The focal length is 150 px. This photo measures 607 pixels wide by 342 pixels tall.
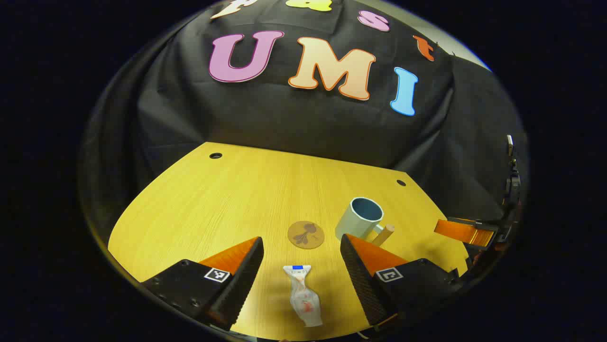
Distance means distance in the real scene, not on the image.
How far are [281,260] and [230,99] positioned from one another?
656mm

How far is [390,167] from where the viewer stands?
74.2 centimetres

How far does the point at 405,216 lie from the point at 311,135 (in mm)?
521

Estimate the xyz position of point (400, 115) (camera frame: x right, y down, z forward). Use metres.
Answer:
(0.452, -0.314, 0.554)

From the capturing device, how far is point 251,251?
10.5 cm

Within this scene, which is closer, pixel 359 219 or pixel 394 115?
pixel 359 219

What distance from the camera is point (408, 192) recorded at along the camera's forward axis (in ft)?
1.827

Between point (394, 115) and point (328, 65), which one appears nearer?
point (328, 65)

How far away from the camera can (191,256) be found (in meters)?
0.186

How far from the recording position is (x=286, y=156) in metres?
0.630

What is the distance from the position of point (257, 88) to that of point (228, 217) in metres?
0.534

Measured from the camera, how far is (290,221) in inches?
13.22

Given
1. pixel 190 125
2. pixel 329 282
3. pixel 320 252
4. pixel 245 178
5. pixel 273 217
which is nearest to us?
pixel 329 282

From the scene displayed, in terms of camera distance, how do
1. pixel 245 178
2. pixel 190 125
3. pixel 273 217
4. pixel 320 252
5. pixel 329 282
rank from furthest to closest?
1. pixel 190 125
2. pixel 245 178
3. pixel 273 217
4. pixel 320 252
5. pixel 329 282

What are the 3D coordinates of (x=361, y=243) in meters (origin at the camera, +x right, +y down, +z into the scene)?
(0.052, 0.071, 0.118)

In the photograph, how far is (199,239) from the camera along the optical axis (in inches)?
8.96

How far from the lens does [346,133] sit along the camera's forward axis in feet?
2.079

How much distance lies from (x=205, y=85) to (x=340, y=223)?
758 mm

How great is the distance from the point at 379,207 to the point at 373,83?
576mm

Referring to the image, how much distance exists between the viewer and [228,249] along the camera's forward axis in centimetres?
10.0

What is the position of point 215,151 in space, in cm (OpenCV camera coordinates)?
(-36.9, -10.9, 54.6)

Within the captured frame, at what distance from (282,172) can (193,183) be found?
0.299 metres

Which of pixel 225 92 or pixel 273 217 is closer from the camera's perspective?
pixel 273 217
